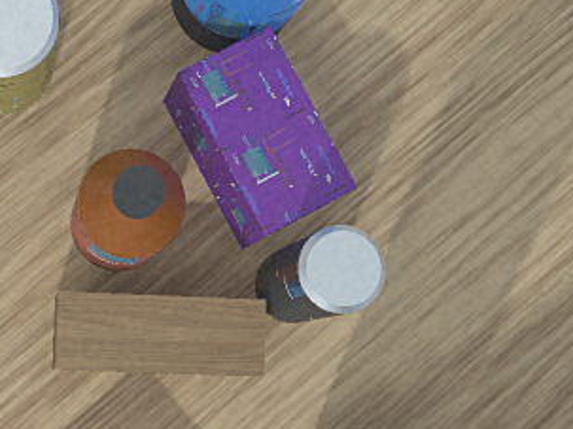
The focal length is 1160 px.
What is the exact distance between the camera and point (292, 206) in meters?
0.750

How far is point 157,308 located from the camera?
73.9 cm

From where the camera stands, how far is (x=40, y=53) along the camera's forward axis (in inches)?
27.46

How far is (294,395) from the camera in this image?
0.814 m

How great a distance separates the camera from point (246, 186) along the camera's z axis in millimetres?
745

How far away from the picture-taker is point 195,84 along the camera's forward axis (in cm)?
74.7
